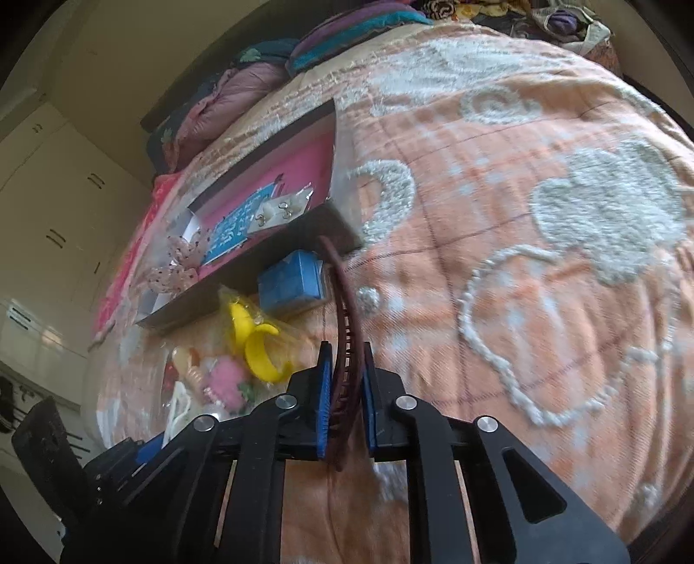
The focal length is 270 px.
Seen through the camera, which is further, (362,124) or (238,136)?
(238,136)

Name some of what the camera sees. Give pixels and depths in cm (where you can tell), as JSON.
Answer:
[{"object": "earring card", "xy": [284, 211], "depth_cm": 21.2}, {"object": "dark maroon hair clip", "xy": [341, 304]}, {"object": "small blue box", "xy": [293, 282], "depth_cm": 15.0}]

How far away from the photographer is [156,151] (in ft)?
3.456

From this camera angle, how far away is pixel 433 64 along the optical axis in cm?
28.0

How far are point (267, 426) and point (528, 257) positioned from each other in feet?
0.429

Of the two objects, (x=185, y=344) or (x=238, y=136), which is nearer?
(x=185, y=344)

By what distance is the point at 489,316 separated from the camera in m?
0.107

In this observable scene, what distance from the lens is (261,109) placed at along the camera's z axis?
0.782 m

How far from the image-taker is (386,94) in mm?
277

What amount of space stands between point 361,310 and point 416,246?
0.047 metres

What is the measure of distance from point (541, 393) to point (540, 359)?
0.015 meters

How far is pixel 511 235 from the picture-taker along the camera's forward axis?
0.117m

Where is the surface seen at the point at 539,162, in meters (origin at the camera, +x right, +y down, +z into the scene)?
(0.123, -0.078, 0.122)

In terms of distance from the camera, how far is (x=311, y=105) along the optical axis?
0.440 metres

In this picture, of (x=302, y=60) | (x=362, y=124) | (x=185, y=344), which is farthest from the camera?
(x=302, y=60)

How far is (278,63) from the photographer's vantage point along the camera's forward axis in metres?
0.895

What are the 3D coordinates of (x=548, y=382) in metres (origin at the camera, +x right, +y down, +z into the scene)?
(0.084, 0.040, 0.080)

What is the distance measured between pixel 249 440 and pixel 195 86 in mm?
2386
